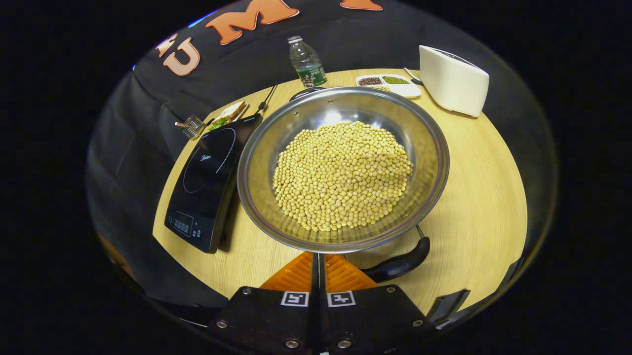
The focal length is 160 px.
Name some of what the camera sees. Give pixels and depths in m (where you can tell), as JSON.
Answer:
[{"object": "bottle", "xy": [306, 61]}, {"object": "bench", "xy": [474, 197]}, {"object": "cooktop", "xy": [207, 182], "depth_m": 0.288}, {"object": "pot", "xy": [343, 167]}, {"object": "white box", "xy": [452, 79]}]

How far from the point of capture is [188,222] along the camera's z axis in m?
0.265

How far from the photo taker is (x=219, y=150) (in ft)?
1.061

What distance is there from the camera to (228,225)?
27.7 centimetres

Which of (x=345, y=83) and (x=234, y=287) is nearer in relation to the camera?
(x=234, y=287)

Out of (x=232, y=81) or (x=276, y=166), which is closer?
(x=276, y=166)

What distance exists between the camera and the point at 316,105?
0.234 metres

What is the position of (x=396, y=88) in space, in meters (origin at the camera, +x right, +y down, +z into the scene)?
(0.212, -0.298, 0.287)

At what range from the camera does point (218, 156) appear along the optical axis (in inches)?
12.35

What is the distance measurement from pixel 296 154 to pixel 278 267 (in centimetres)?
20.1

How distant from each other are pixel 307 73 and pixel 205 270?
0.525 metres

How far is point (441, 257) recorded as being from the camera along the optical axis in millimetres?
147

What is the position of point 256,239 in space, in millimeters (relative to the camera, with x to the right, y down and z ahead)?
(-92, 88, 247)

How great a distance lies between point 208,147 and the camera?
0.356m

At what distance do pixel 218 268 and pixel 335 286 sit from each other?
270 mm

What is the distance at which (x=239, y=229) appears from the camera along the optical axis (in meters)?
0.265

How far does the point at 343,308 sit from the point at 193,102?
1077 mm

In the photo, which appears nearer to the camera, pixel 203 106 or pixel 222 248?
pixel 222 248
